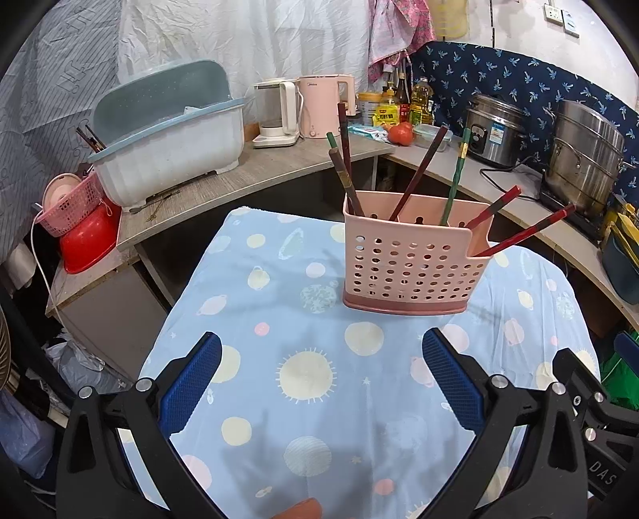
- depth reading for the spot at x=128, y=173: 39.5 centimetres
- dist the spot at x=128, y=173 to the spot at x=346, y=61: 96.3 centimetres
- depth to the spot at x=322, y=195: 110.7 centimetres
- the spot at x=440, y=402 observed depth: 22.0 centimetres
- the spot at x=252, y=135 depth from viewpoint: 77.4 centimetres
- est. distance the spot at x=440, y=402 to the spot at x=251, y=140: 90.2 centimetres
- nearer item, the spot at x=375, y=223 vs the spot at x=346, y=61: the spot at x=375, y=223
